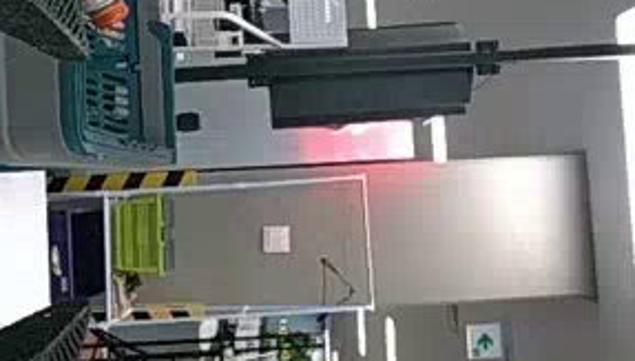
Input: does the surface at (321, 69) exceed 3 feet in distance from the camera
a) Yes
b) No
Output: a
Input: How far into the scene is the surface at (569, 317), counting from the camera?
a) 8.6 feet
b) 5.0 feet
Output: a
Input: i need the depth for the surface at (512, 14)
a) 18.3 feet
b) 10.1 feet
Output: b
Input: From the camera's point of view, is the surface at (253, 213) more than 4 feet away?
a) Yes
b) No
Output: a
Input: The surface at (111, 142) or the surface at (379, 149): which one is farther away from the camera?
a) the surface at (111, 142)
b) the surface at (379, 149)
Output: b
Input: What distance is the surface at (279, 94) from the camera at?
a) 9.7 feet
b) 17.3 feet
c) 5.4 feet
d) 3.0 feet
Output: c
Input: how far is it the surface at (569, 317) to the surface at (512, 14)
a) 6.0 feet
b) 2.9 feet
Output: a
